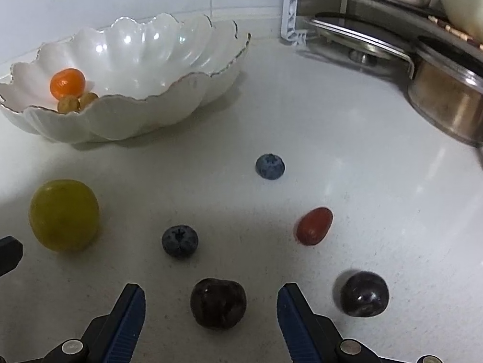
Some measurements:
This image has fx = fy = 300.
Depth reading at the red fruit? Answer in a sentence. -> That's 181mm.
Depth reading at the dark cherry? Answer in a sentence. -> That's 142mm.
Let's figure out how wide the red fruit is. Tell me briefly. -> 20mm or so.
For my lab report, what is the width of the dark cherry? Tell me briefly. -> 29mm
